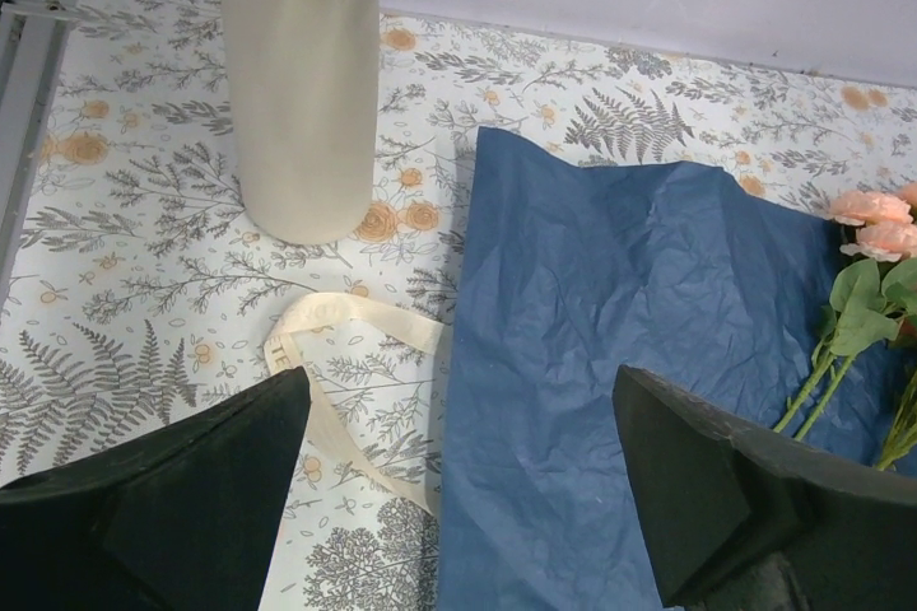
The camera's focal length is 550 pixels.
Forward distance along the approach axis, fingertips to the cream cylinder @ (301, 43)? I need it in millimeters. approx. 183 millimeters
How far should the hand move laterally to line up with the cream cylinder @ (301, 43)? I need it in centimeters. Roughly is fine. 8 centimeters left
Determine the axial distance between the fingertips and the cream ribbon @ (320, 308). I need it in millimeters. approx. 166 millimeters
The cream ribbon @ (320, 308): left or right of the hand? left
